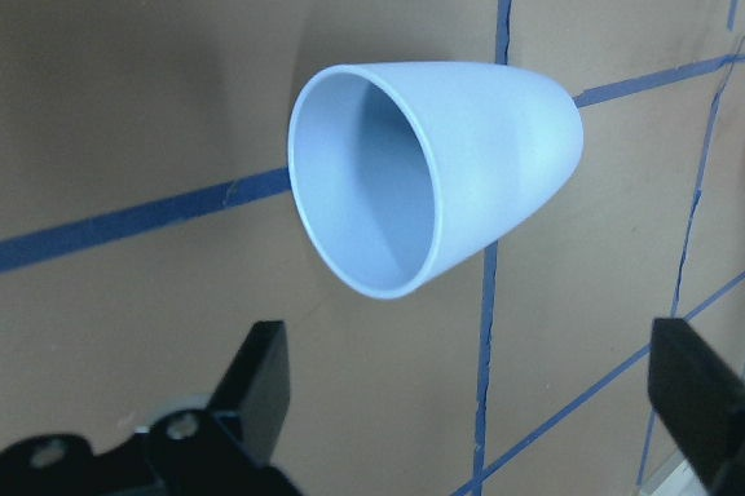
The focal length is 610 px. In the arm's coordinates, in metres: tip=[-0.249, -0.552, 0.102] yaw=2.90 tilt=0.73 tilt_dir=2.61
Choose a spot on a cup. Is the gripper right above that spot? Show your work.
Cup: pixel (404, 206)
Spot straight below the gripper: (297, 216)
Error right in the picture ≈ 0.042 m
Error up in the picture ≈ -0.005 m
Picture right, in the arm's axes = (cos(yaw), sin(yaw)) = (cos(2.90), sin(2.90)) = (-0.971, 0.239)
Picture up, in the arm's axes = (-sin(yaw), cos(yaw)) = (-0.239, -0.971)
Move = error right × picture right + error up × picture up = 0.042 × (-0.971, 0.239) + (-0.005) × (-0.239, -0.971) = (-0.040, 0.015) m
New position = tip + move = (-0.249, -0.552) + (-0.040, 0.015) = (-0.289, -0.537) m
Length of the move = √((-0.040)² + 0.015²) = 0.043 m
Lined up (within 0.02 m)? 0.043 ≥ 0.02, so no
